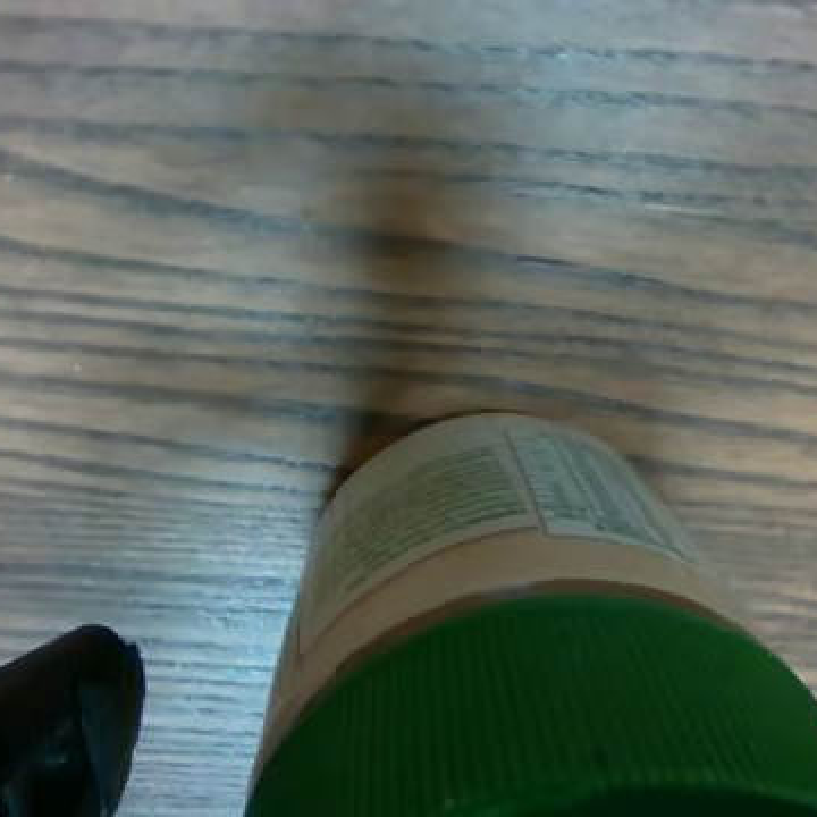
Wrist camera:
The green ribbed cap at (552, 709) is fixed. To meet it, should the beige printed label at (482, 511) go farther from the camera or closer to the camera? Reply with one of those two words.
Answer: closer
The green ribbed cap at (552, 709) remains still. In the picture, must the beige printed label at (482, 511) travel down or up to get to it?
Answer: down
Right or left? Which way must the green ribbed cap at (552, 709) be moved for it to appear horizontally centred in the photo?
Answer: left
